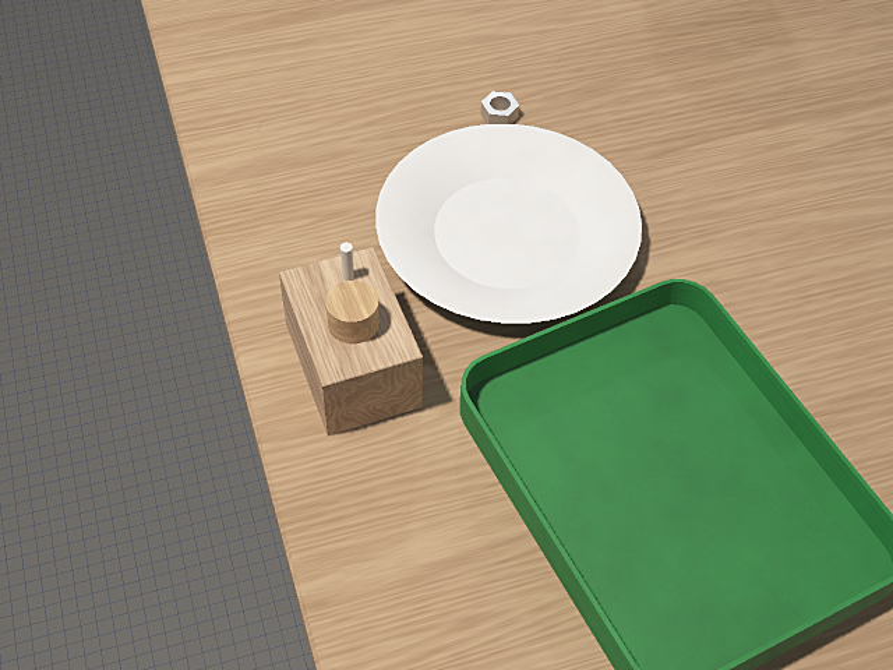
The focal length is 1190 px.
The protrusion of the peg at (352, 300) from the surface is 17 mm.
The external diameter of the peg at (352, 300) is 24 mm.
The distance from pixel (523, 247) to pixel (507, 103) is 109 mm.
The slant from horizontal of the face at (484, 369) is 90°.
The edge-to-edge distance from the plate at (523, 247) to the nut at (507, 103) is 14 mm.
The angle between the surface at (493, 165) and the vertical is 61°.
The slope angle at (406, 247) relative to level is 18°.
